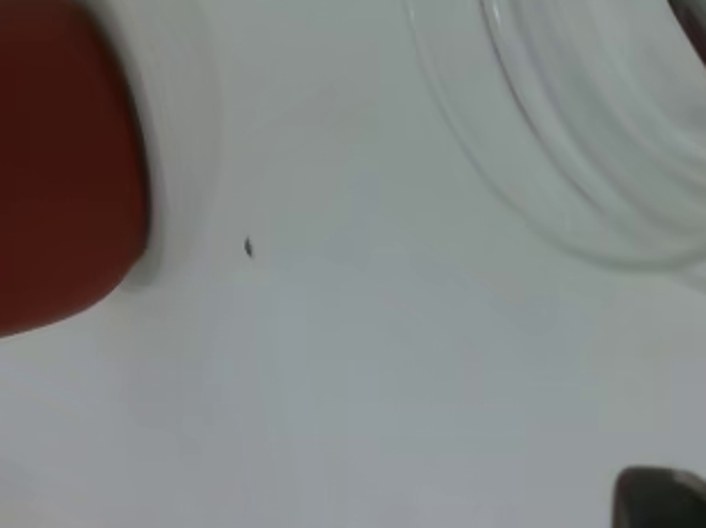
- foreground pick, the spot at <421, 497> vs the spot at <583, 110>: spot at <583, 110>
- depth reading for the spot at <227, 344> (cm): 34.1
- estimated depth of the spot at <181, 460> (cm): 39.4
- the spot at <606, 433> distance from lens (cm): 21.7
- distance from camera to the spot at <453, 419> (cm): 25.6
